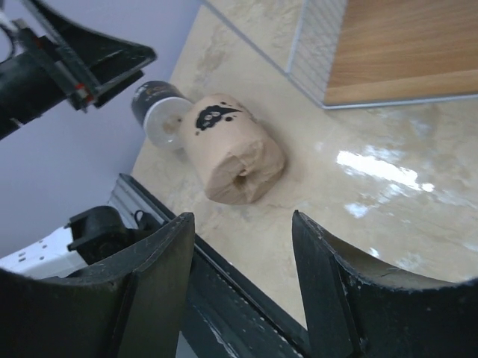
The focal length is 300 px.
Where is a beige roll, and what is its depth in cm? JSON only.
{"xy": [237, 160], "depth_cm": 33.6}
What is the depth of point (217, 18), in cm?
61.1
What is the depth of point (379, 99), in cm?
31.1
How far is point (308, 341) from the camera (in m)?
0.310
